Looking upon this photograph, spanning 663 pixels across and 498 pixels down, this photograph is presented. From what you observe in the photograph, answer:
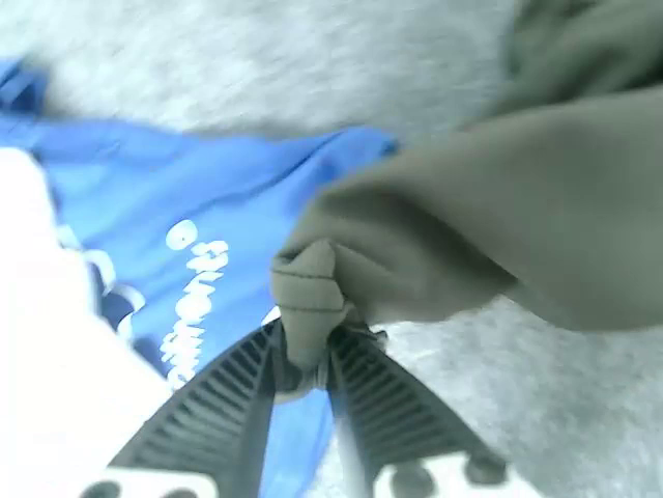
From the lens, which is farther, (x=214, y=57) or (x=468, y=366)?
(x=468, y=366)

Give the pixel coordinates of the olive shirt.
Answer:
(466,239)

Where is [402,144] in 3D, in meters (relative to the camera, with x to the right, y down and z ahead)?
(0.034, -0.050, 0.221)

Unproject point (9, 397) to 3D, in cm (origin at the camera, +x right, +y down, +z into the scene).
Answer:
(-18.0, 8.2, 26.2)

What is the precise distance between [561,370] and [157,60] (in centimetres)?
25.0

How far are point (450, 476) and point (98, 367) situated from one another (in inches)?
7.99

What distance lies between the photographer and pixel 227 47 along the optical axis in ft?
0.706

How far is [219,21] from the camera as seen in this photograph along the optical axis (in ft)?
0.699

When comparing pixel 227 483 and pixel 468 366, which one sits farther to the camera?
pixel 468 366

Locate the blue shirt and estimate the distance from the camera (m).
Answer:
(196, 239), 0.226 m

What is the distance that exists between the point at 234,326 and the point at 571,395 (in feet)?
0.581

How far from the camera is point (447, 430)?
87 millimetres

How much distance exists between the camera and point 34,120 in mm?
213

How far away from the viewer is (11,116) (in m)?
0.209

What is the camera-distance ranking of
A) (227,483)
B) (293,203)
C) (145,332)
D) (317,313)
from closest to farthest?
(227,483), (317,313), (293,203), (145,332)

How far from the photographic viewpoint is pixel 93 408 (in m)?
0.260

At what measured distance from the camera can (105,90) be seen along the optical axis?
8.81 inches

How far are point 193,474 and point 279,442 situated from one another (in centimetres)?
18.8

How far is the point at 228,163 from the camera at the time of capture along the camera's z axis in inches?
8.37
